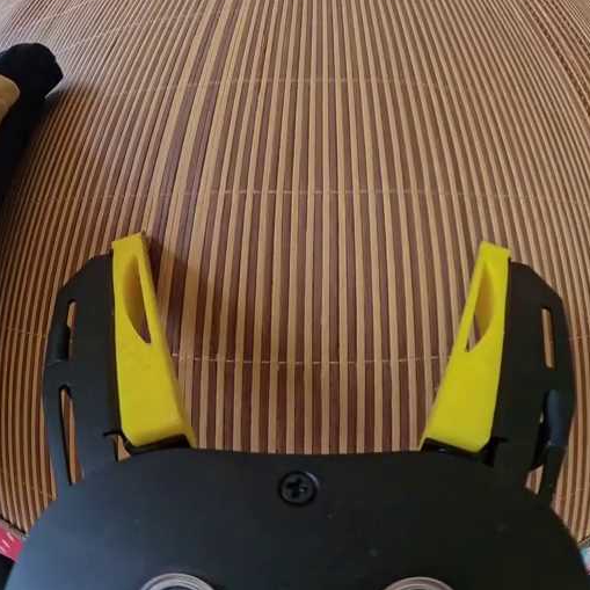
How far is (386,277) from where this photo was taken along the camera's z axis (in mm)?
138

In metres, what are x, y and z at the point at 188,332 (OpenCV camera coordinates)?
(-0.046, 0.017, 0.139)

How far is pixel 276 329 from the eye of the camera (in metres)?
0.137

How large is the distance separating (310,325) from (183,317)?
0.055m

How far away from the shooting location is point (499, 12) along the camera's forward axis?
0.168 metres

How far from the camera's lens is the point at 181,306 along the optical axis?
0.141 m

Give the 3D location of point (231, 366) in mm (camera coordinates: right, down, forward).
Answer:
(-26, 30, 136)

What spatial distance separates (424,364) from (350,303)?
0.041m

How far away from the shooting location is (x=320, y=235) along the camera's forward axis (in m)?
0.143

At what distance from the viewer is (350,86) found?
0.157m

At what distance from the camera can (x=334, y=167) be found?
0.149 metres

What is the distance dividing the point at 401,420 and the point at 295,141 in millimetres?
138

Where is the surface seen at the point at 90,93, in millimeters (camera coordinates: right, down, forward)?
(-142, -129, 168)

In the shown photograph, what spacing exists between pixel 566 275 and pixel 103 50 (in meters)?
0.338

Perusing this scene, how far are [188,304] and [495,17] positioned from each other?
11.95 inches

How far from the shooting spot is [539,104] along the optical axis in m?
0.149

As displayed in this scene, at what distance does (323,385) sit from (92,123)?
0.655 feet

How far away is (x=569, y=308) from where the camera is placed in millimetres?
128
